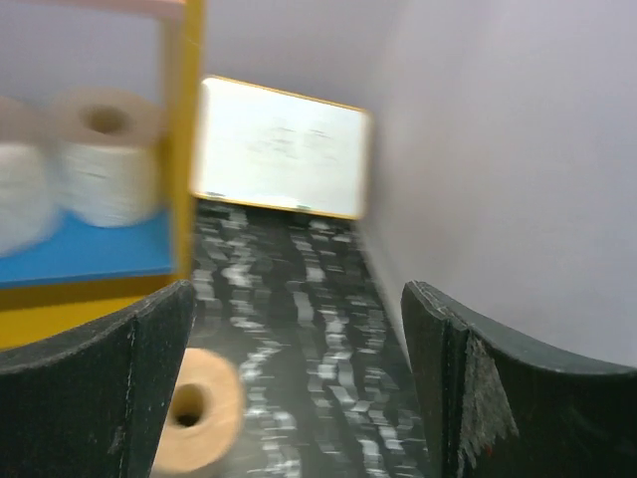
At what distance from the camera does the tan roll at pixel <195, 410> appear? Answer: approximately 390mm
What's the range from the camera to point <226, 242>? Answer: approximately 628mm
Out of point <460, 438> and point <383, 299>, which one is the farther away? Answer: point <383, 299>
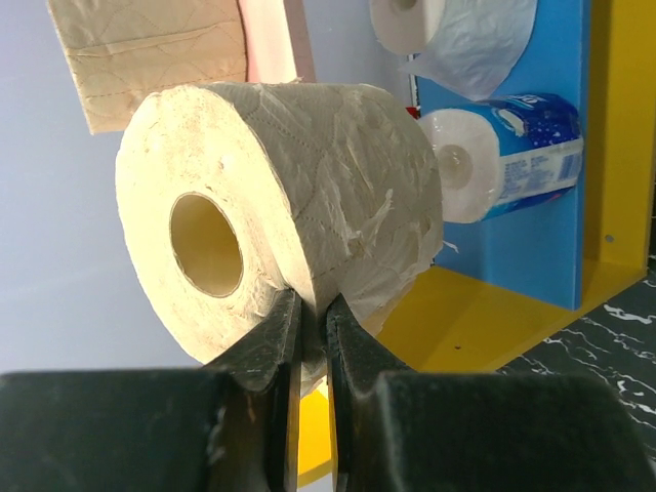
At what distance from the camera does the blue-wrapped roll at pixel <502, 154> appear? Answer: approximately 300mm
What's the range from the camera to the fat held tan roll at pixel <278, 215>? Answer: approximately 122mm
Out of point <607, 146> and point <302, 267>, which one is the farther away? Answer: point <607, 146>
